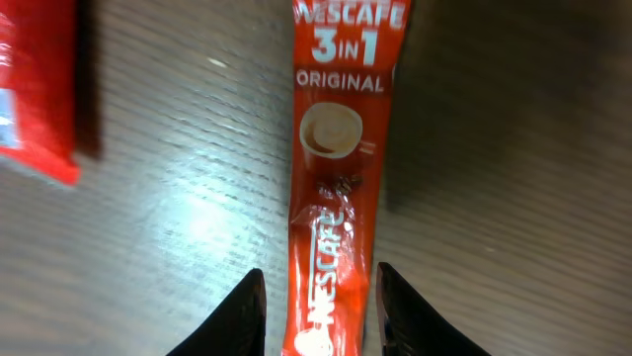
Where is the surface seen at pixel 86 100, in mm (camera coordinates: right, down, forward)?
(-73, -24, 102)

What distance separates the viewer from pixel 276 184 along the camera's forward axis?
0.112m

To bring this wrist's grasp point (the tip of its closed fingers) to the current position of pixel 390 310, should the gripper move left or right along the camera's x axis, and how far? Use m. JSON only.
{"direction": "right", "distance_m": 0.020}

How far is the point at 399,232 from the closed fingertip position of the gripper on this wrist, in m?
0.042

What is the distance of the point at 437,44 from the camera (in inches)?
3.84

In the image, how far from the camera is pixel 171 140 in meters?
0.106

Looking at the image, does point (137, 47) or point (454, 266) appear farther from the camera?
point (454, 266)

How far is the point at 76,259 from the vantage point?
0.397 ft

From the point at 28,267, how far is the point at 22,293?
13 mm

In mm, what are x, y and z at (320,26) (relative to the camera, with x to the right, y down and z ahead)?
(2, -39, 83)

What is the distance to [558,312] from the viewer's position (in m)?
0.132

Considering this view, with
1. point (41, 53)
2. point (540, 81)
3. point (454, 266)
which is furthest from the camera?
point (454, 266)

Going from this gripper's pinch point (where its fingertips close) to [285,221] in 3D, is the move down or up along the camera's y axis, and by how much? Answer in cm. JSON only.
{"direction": "up", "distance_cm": 1.9}

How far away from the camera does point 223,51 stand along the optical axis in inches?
3.84

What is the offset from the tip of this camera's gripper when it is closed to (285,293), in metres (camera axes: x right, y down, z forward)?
(-0.011, 0.011, 0.032)

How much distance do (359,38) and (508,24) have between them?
4.9cm

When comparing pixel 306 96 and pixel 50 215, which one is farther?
pixel 50 215

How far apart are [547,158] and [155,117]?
0.437ft

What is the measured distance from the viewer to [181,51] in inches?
3.83

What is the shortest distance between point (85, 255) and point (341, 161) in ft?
0.342

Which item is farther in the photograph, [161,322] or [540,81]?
[161,322]

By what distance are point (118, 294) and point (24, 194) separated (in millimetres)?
50

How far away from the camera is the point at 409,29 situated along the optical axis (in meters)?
0.096

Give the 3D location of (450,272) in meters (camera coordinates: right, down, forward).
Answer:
(0.054, 0.037, 0.124)

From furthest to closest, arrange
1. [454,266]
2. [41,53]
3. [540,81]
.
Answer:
[454,266] > [540,81] > [41,53]

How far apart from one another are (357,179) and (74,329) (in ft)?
0.439

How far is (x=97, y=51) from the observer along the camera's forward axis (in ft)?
0.318
